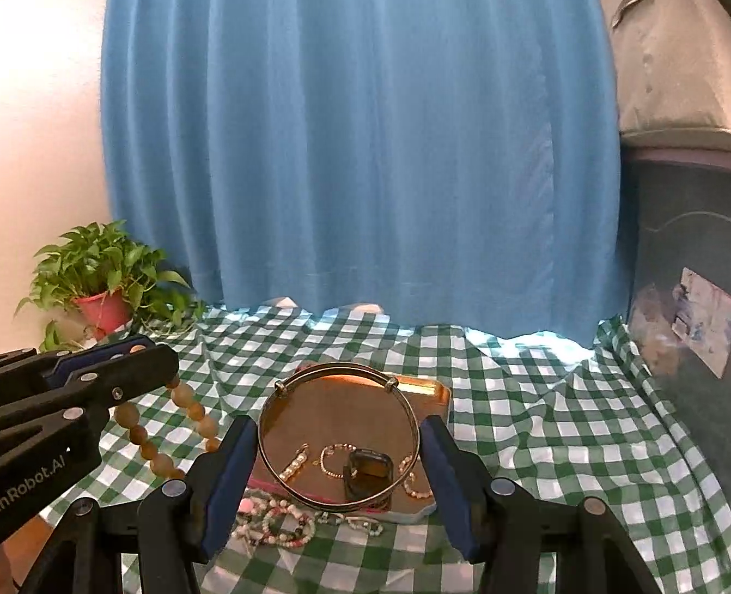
<question>Compute the depth of pixel (211,584) in camera coordinates. Measure in centimetres. Digits only.</question>
<answer>20.3</answer>
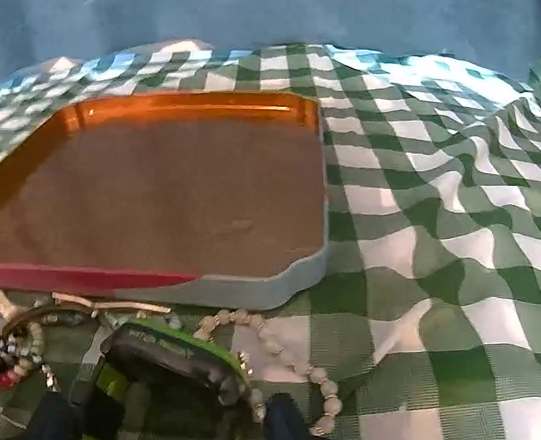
<question>Compute the depth of pixel (369,290) in camera coordinates. Measure in centimetres. Digits only.</question>
<answer>17.8</answer>
